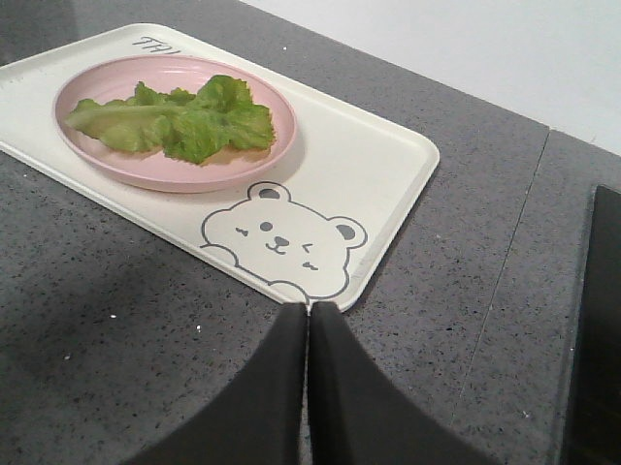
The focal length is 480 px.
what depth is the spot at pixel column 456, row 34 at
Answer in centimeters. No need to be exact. 60 centimeters
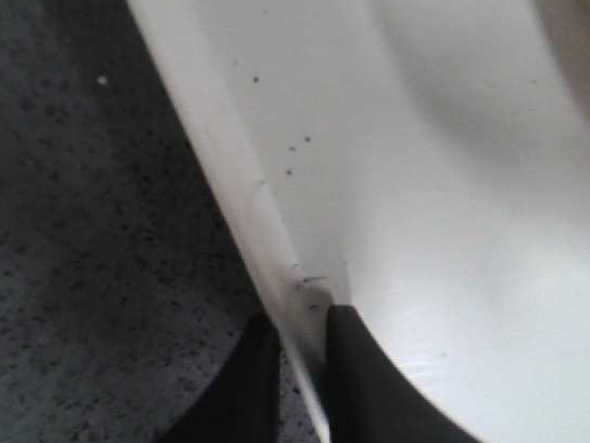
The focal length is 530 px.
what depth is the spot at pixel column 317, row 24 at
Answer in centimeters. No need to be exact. 11 centimeters
